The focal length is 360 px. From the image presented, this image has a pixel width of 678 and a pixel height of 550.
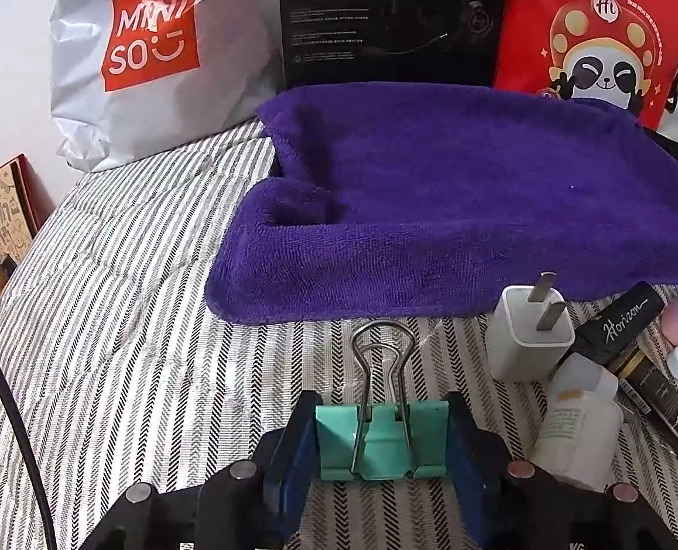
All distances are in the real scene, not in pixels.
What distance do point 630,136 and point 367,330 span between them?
0.334 meters

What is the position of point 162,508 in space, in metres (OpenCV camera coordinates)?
(-0.043, 0.051, 0.062)

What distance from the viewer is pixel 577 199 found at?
201mm

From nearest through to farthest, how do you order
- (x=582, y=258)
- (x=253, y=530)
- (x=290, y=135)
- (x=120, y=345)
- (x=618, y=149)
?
(x=253, y=530) < (x=582, y=258) < (x=120, y=345) < (x=290, y=135) < (x=618, y=149)

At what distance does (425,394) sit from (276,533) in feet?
0.263

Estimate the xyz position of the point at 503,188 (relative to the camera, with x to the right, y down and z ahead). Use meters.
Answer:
(0.103, -0.058, 0.208)

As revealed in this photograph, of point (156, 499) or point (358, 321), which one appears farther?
point (358, 321)

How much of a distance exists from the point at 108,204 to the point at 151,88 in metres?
0.100

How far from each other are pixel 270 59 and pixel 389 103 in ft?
0.431

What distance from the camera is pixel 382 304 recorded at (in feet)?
0.477

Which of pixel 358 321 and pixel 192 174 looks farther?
pixel 192 174

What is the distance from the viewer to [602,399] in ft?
0.272

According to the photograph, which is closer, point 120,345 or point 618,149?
point 120,345

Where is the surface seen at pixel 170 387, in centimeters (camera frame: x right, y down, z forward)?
(-7.2, 4.4, 13.3)

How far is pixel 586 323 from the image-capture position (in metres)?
0.126

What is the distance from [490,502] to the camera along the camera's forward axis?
2.26 inches

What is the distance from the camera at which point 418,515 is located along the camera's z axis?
9.2 centimetres

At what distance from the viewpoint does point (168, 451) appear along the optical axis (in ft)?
0.370

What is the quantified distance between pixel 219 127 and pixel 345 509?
1.043 feet

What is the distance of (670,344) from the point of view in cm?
12.2

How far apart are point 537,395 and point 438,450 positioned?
0.050 meters

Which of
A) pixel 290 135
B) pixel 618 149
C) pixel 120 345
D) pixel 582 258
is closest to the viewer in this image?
pixel 582 258

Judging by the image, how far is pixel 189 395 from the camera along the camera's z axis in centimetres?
13.0
